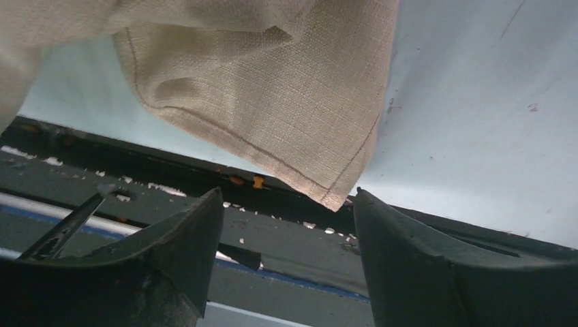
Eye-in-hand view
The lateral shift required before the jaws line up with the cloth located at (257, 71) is 13 mm left.
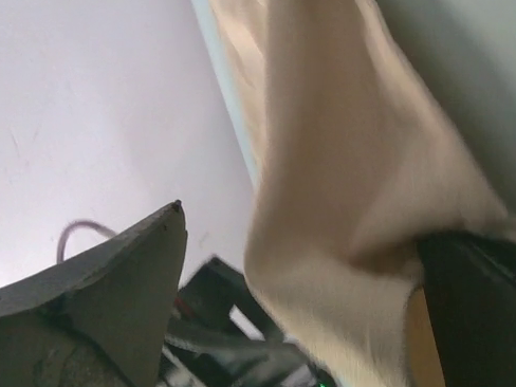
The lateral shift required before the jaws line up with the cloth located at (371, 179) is 22 mm right.
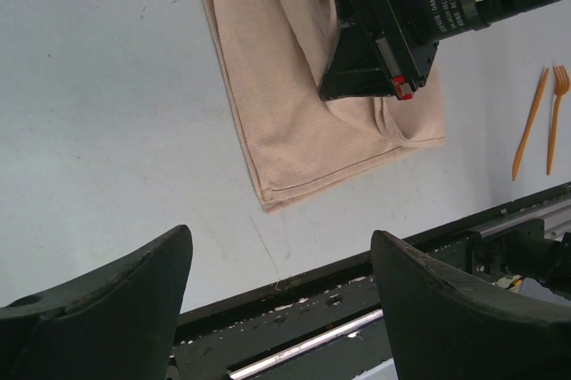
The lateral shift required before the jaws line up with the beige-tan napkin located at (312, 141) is 32 mm right.
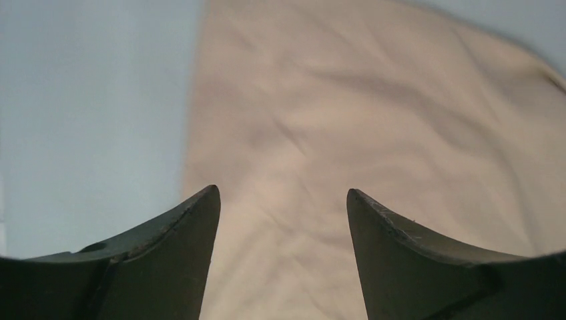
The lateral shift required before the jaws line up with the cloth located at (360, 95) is 74 mm right.
